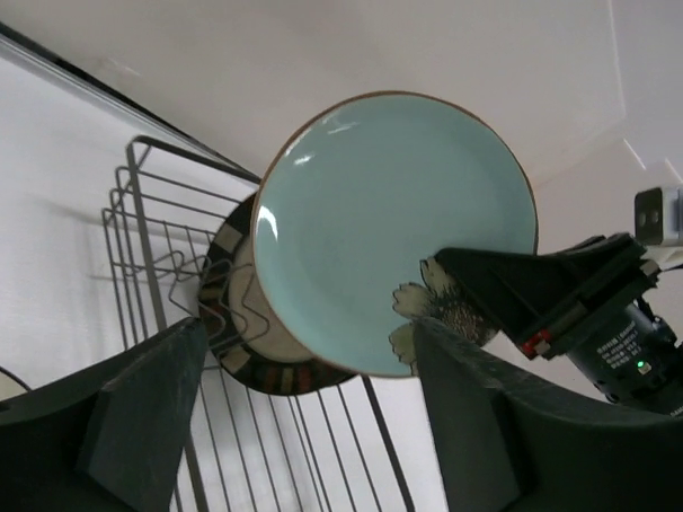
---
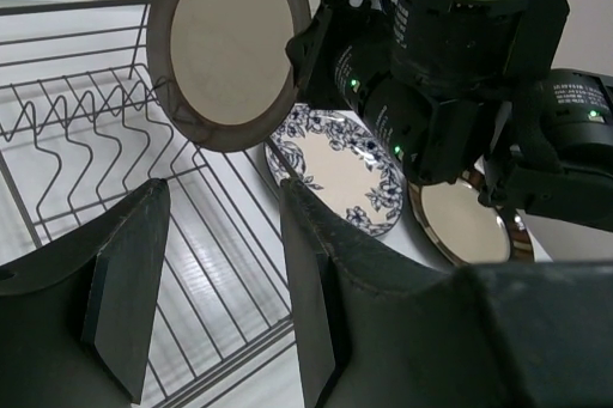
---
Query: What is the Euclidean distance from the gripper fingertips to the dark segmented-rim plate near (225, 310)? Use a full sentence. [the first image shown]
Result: Distance from the claw tips to the dark segmented-rim plate near (225, 310) is estimated at 13.2 inches.
